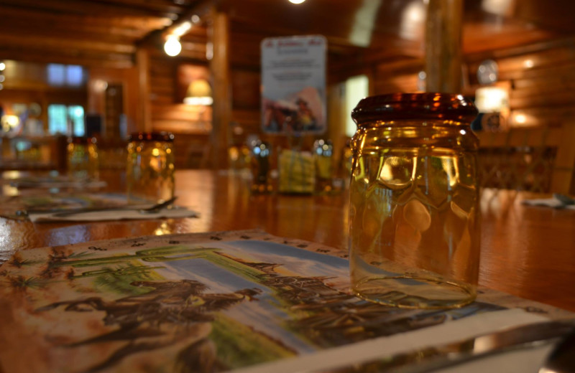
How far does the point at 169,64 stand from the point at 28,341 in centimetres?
1024

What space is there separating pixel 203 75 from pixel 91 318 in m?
10.1

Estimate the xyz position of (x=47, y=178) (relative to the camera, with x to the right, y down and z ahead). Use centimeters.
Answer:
(-97, -3, 199)

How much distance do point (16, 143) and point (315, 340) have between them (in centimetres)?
1056

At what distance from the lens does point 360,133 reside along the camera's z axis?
1.39 ft

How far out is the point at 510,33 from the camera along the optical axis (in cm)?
776

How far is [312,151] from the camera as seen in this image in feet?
4.69

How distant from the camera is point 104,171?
3000mm

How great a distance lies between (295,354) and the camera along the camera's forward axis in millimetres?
258

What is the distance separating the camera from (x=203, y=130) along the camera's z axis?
1009 centimetres

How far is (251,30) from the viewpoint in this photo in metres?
8.58

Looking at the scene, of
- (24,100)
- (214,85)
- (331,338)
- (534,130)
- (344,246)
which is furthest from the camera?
(24,100)

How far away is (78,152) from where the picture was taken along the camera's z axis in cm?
211

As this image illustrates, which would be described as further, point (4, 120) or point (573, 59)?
point (4, 120)

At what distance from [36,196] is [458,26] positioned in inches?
130

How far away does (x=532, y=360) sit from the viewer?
0.26 m

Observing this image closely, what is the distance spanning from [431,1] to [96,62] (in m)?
7.96

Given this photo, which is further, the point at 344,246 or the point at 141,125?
the point at 141,125

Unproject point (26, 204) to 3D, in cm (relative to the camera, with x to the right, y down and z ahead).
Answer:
(-57, 4, 107)

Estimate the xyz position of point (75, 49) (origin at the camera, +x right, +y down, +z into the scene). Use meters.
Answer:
(-4.05, -2.61, 9.38)

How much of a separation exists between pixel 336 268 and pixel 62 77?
18559 mm

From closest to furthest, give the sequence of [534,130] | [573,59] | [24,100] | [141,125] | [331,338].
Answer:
[331,338] → [534,130] → [573,59] → [141,125] → [24,100]

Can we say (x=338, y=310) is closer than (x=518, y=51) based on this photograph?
Yes
